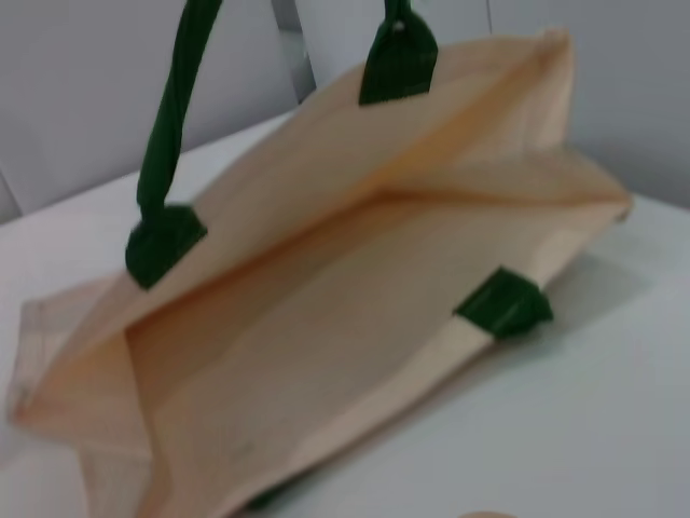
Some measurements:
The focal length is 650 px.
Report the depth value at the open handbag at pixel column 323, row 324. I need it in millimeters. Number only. 416
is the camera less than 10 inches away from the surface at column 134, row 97 No
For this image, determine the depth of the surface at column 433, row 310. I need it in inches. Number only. 15.7
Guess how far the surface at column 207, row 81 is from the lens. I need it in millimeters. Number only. 822
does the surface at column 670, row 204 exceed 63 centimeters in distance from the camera No
